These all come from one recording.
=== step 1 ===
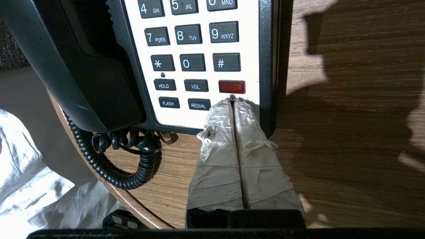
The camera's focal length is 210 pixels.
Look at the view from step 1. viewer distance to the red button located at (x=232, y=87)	11.4 cm
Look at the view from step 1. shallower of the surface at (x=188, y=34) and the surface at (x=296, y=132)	The surface at (x=188, y=34)
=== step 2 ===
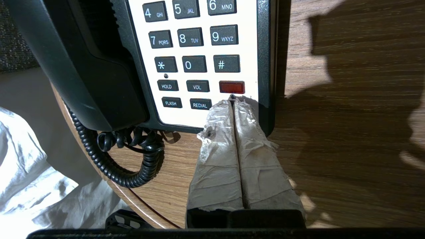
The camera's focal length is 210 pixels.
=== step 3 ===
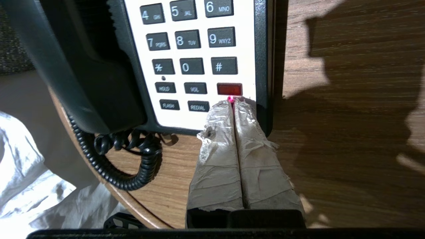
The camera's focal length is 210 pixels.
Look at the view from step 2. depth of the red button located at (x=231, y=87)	11.9 cm
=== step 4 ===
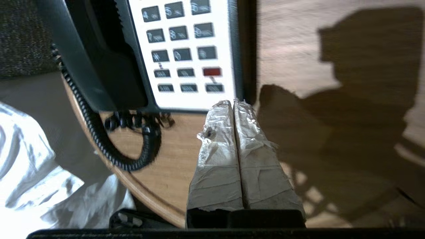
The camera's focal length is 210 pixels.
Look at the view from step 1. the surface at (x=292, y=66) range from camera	13.0 cm
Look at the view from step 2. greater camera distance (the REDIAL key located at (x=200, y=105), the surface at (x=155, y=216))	The surface at (x=155, y=216)
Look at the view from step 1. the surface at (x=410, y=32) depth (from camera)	10.3 cm
